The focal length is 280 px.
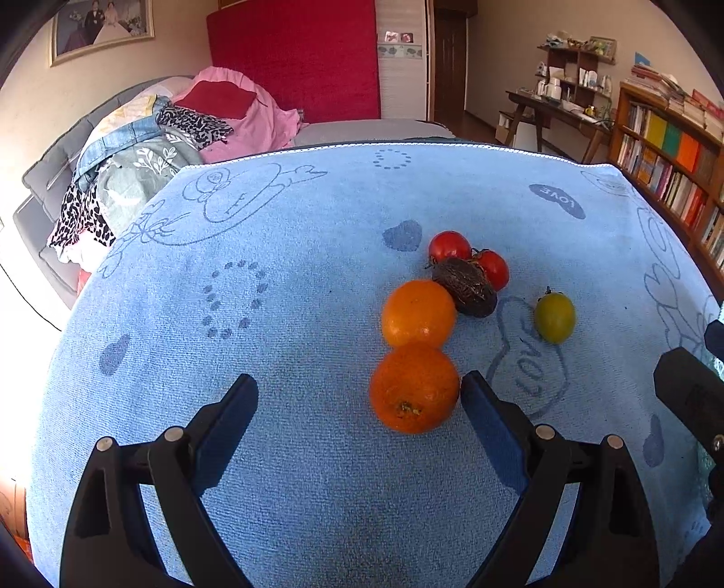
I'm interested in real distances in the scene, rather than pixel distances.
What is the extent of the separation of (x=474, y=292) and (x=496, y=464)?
0.087 m

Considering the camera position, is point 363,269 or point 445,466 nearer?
point 445,466

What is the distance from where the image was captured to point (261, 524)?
87 mm

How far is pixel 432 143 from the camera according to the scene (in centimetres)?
36.1

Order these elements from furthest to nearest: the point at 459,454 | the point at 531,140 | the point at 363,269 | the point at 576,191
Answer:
the point at 531,140, the point at 576,191, the point at 363,269, the point at 459,454

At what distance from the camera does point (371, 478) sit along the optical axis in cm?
10.4

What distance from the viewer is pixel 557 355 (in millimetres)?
135

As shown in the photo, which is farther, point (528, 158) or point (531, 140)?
point (531, 140)

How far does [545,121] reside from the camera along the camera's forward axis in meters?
1.823

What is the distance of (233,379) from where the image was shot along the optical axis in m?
0.134

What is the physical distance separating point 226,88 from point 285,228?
173.3 cm

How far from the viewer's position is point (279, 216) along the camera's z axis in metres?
0.225

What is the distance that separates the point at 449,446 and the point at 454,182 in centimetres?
25.2

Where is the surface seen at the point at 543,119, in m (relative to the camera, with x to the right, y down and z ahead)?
(1.757, -1.717, 1.804)

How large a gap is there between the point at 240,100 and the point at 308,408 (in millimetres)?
1769

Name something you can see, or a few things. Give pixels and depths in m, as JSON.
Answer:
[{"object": "blue towel", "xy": [294, 316], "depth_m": 0.160}]

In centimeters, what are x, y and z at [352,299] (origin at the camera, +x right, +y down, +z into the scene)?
(-0.4, 0.0, 16.7)

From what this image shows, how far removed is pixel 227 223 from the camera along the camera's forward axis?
0.225 m
